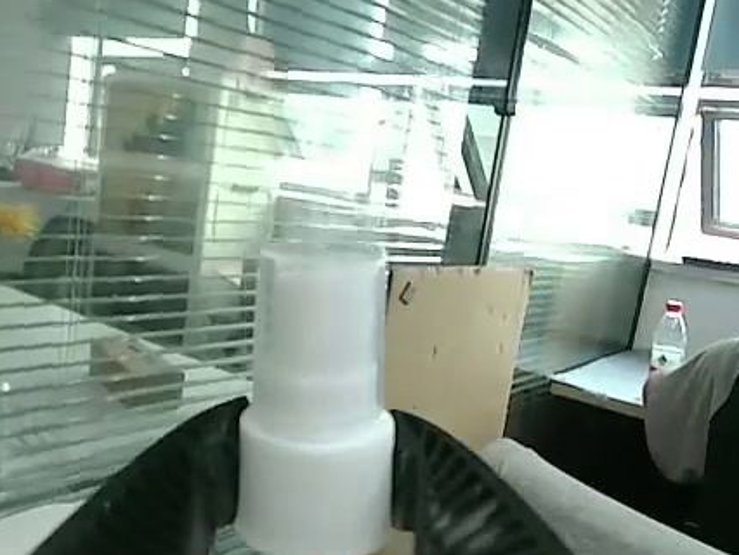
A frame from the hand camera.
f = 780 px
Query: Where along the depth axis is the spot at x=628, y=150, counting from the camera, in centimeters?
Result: 171.1 centimeters
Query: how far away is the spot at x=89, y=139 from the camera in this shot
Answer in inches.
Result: 29.5 inches
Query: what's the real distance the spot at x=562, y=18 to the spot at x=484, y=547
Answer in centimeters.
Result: 140.8 centimeters
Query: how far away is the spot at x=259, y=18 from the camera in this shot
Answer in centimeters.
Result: 87.6 centimeters
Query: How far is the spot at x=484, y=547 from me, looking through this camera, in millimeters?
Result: 95 millimeters
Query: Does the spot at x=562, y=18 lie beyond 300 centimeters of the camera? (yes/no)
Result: no
